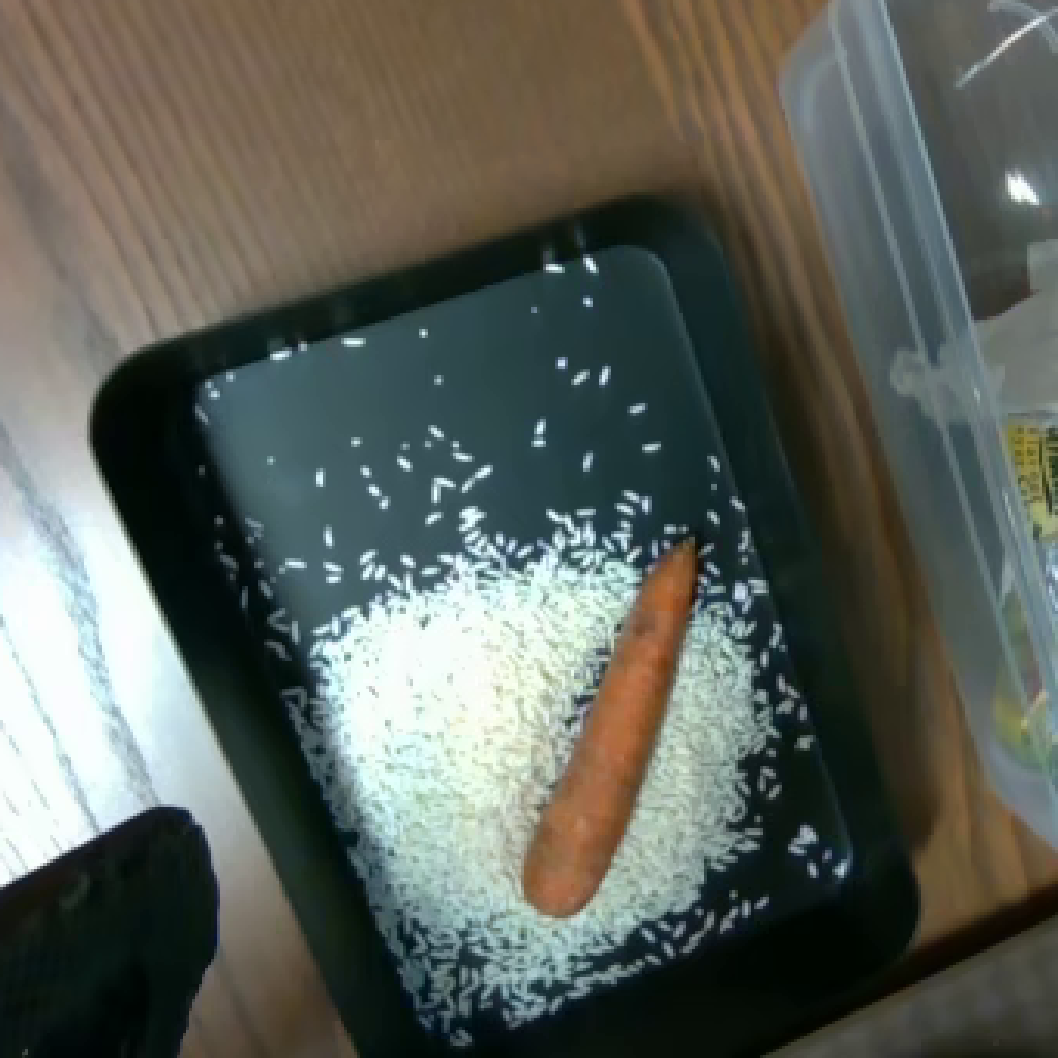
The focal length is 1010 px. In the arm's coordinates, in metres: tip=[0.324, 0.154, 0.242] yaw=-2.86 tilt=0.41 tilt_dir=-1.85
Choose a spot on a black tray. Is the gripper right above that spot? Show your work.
Black tray: pixel (249, 404)
Going straight down, the gripper lands at: (506, 518)
Error right in the image ~ -0.080 m
Error up in the image ~ 0.038 m
Image right, in the arm's axes = (cos(yaw), sin(yaw)) = (cos(-2.86), sin(-2.86)) = (-0.961, -0.278)
Image up, in the arm's axes = (-sin(yaw), cos(yaw)) = (0.278, -0.961)
Move = error right * image right + error up * image up = -0.080 * (-0.961, -0.278) + 0.038 * (0.278, -0.961) = (0.087, -0.014) m
Target = tip + move = (0.324, 0.154) + (0.087, -0.014) = (0.411, 0.140) m
Length of the move = sqrt(0.087**2 + (-0.014)**2) = 0.088 m
Lined up (within 0.02 m)? 0.088 >= 0.02, so no
